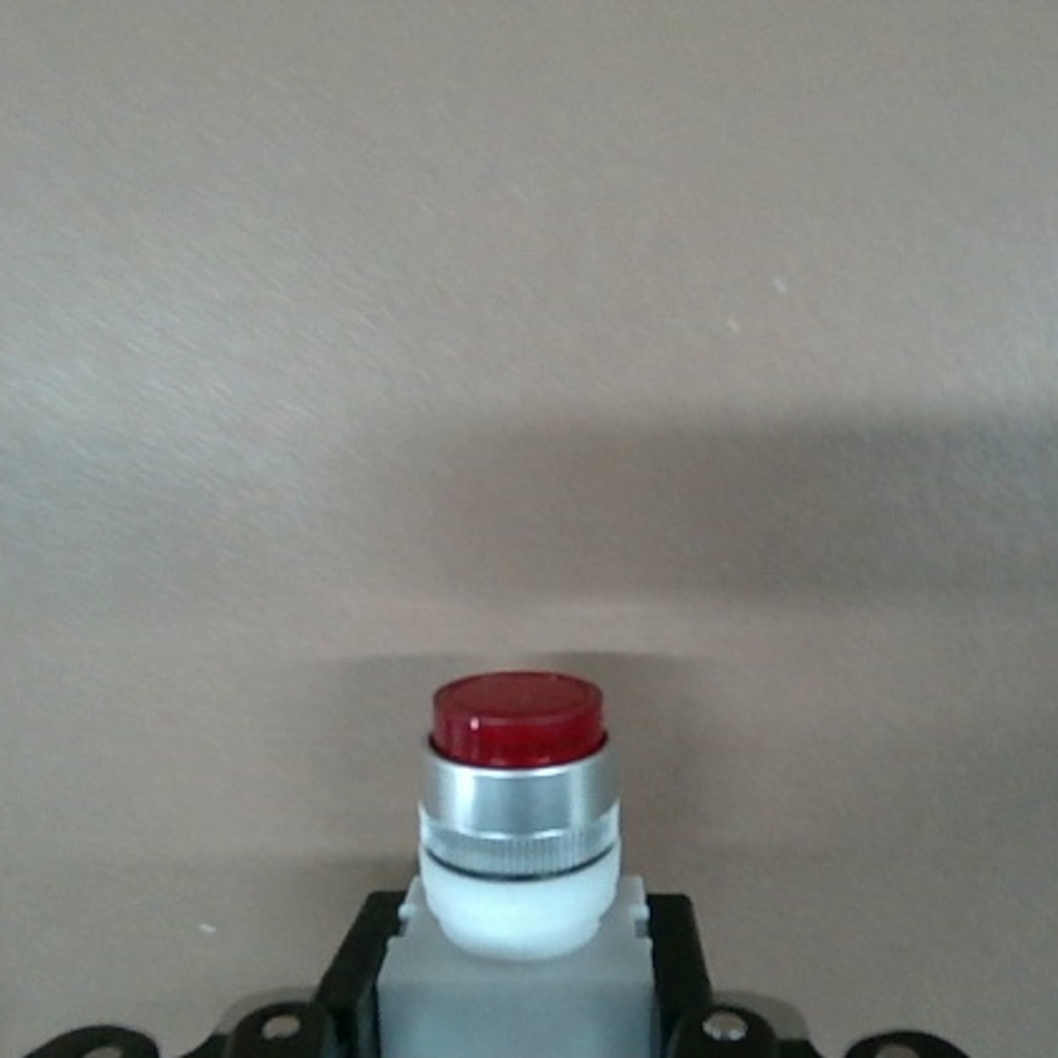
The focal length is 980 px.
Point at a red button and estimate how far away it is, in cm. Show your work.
Pixel: (497, 719)
Opposite edges: (434, 719), (603, 719)
Apparent size = 603 - 434 = 169 px
Actual size ≈ 2.3 cm
Depth = focal length × actual size / apparent size = 980 × 2.3 / 169 = 13.3 cm
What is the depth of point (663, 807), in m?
0.171
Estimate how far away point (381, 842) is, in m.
0.171
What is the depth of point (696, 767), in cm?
17.0
